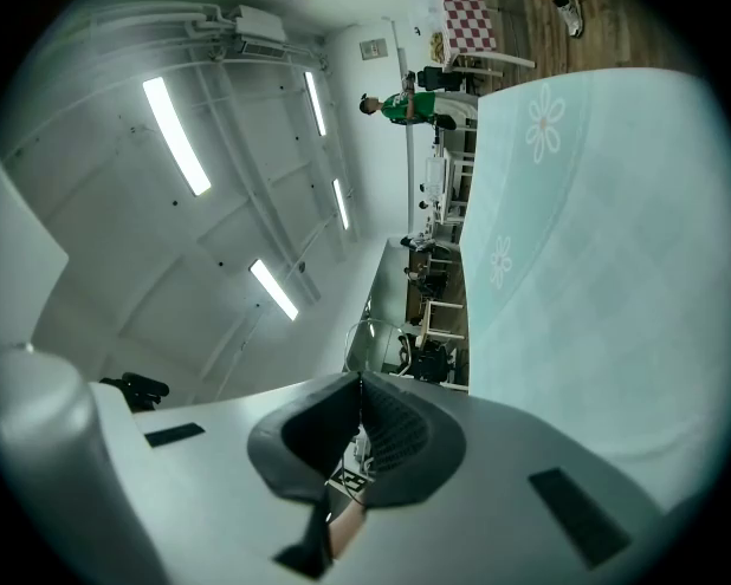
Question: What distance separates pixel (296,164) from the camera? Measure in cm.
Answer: About 293.4 centimeters.

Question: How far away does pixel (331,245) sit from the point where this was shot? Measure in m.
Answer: About 4.698 meters.

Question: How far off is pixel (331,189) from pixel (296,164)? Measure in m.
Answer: I'd say 1.051 meters.

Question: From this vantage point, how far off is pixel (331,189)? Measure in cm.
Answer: Estimated at 380.8 centimeters.

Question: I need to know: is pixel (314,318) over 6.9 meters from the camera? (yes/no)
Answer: No

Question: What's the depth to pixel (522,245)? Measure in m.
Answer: Depth: 0.324 meters.

